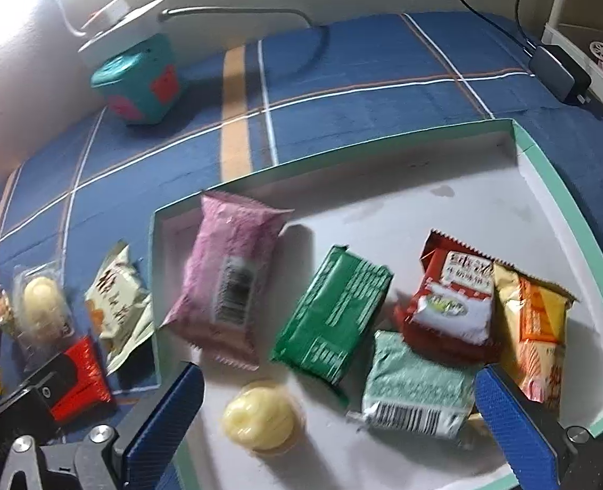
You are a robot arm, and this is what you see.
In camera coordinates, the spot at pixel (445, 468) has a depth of 143 millimetres.
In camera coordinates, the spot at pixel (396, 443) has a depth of 157 millimetres.
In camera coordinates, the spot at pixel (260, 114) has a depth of 291 millimetres.
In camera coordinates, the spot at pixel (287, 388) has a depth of 183 millimetres.
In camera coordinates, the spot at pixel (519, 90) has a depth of 261 millimetres.
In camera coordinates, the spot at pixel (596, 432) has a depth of 105 millimetres.
